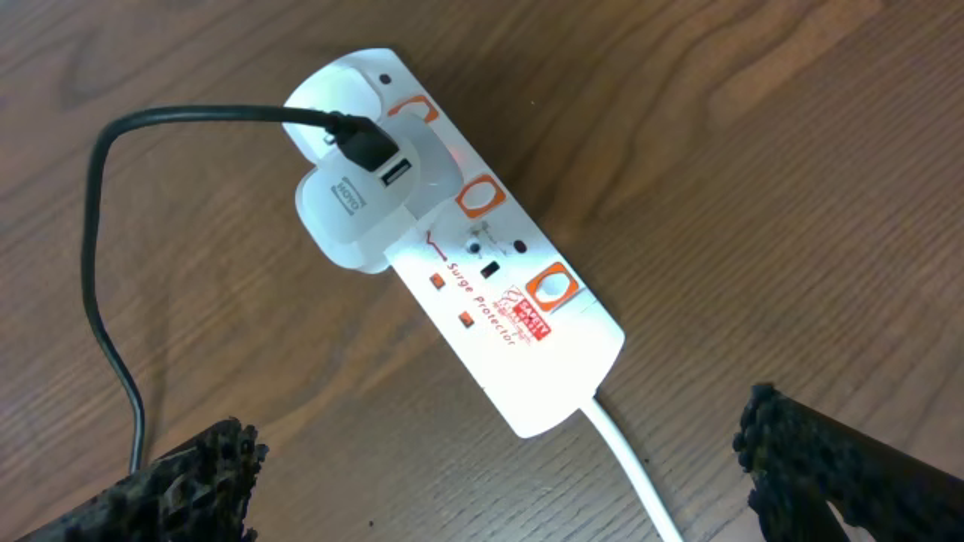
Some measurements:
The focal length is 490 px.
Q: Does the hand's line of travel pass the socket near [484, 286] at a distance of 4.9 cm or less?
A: Yes
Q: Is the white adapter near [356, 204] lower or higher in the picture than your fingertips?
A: The white adapter near [356, 204] is higher in the picture.
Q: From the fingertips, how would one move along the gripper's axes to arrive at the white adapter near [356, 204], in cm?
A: Roughly 5.0 cm to the left, 1.2 cm up and 12.0 cm forward.
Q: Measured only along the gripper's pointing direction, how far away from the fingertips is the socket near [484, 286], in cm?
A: 12.7 cm or so.
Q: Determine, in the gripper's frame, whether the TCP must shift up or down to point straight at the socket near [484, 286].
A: To aim directly at the socket near [484, 286], the end effector must shift, in its own frame, down.
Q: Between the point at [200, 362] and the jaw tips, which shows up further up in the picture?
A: The point at [200, 362] is further up in the picture.
